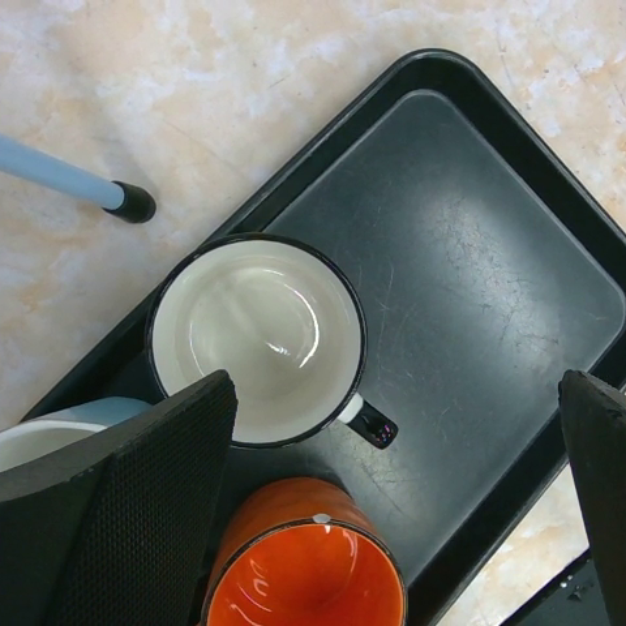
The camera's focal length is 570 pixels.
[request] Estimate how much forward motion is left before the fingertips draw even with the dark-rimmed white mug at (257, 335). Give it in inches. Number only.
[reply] 2.6
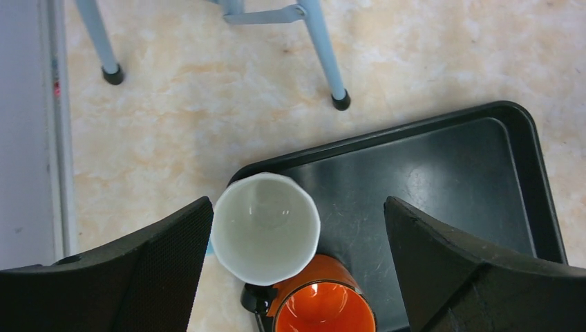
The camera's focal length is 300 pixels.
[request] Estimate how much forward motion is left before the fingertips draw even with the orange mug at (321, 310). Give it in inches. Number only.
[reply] 0.3
